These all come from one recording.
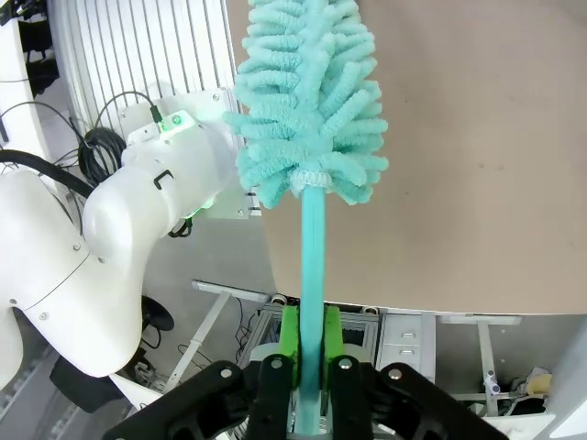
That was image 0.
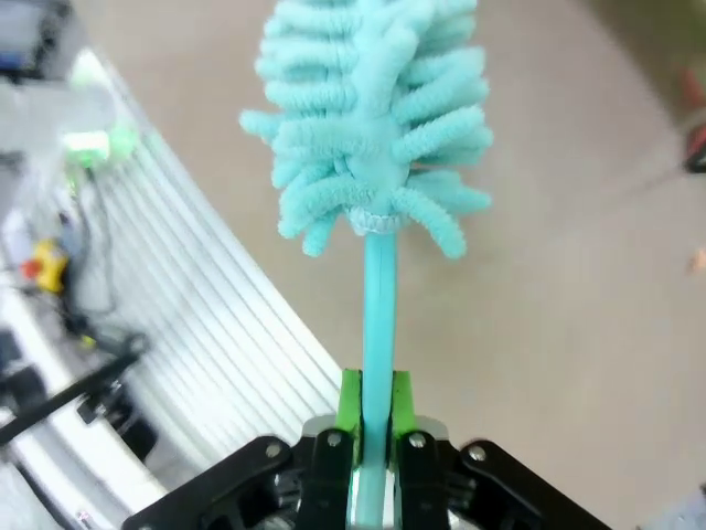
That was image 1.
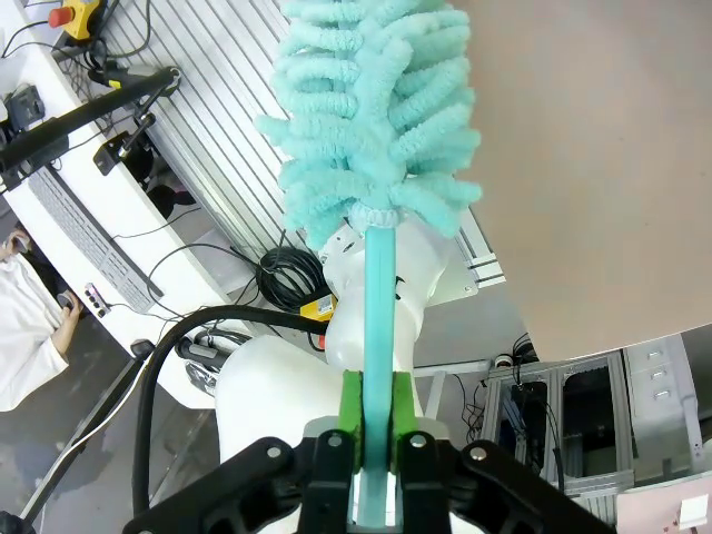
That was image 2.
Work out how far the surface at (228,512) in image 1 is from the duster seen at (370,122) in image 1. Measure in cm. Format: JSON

{"estimate_cm": 10.8}

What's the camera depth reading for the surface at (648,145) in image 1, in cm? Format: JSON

{"estimate_cm": 27.2}

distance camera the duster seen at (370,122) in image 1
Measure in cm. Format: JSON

{"estimate_cm": 10.1}

